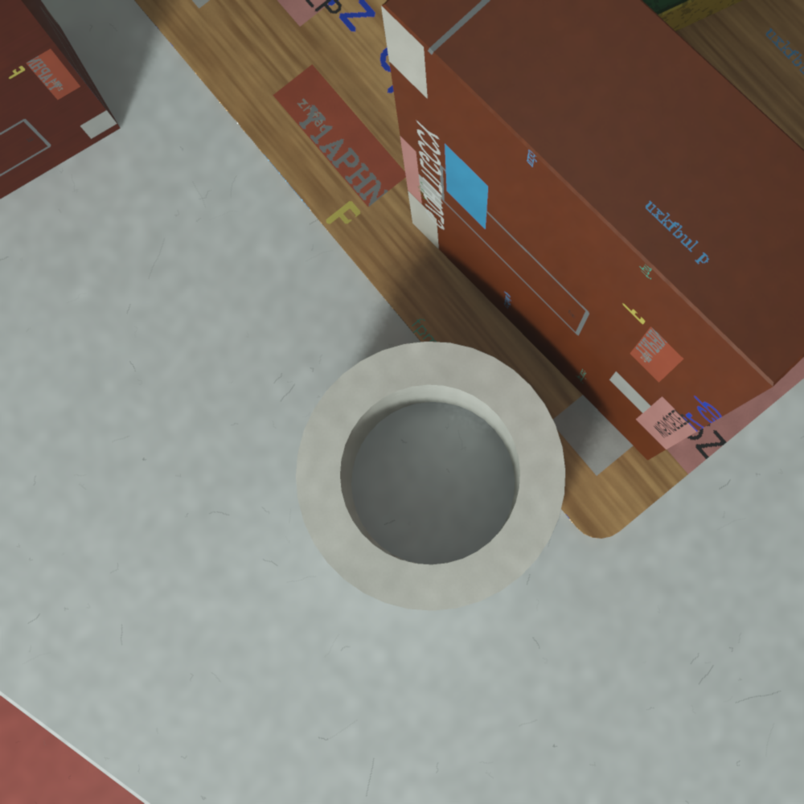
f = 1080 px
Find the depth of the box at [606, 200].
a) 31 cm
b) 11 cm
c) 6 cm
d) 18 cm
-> a
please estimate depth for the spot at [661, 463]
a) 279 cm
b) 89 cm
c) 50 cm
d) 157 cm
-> c
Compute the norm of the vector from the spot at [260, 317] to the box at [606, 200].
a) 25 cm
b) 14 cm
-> a
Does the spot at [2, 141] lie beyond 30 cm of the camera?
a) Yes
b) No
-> a
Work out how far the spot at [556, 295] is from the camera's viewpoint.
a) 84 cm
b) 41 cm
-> b
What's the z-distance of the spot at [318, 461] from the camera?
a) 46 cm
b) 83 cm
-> a
